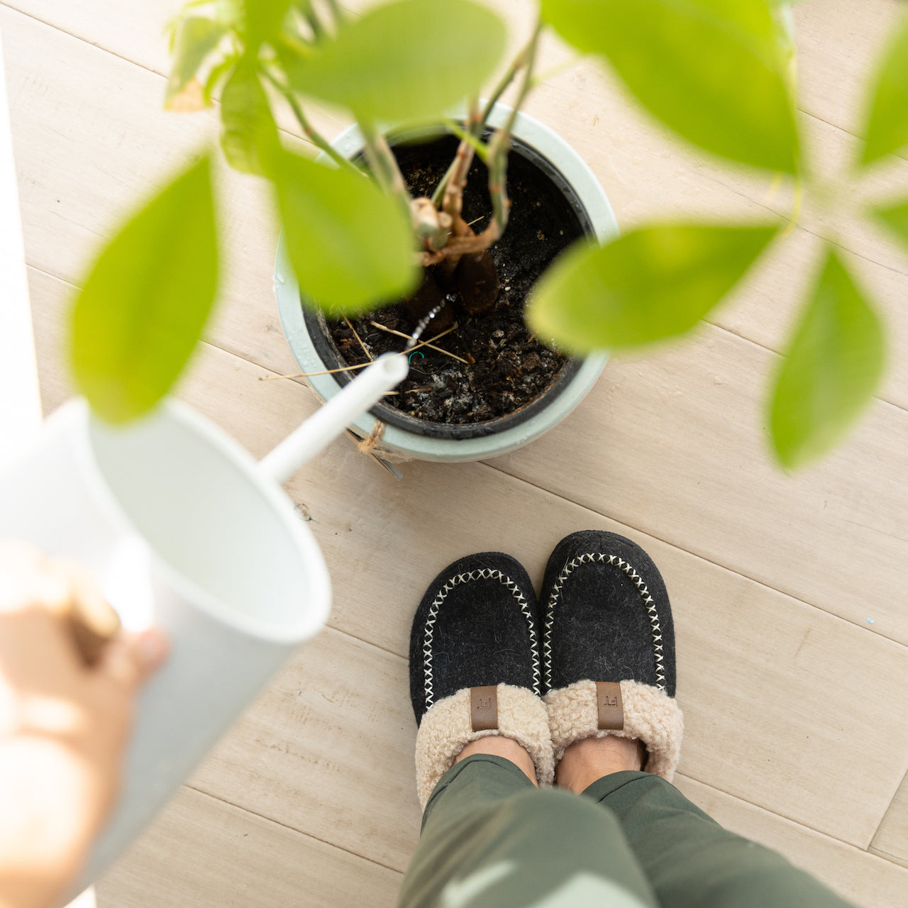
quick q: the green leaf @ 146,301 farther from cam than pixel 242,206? No.
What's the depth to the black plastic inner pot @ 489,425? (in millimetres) The depth is 698 mm.
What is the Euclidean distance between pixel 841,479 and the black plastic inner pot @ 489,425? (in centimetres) About 44.5 cm apart.
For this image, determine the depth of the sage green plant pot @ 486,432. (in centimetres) It's roughly 70.0 cm from the lens.
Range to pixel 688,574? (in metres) Approximately 0.984 m.
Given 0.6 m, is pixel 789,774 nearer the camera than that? No.
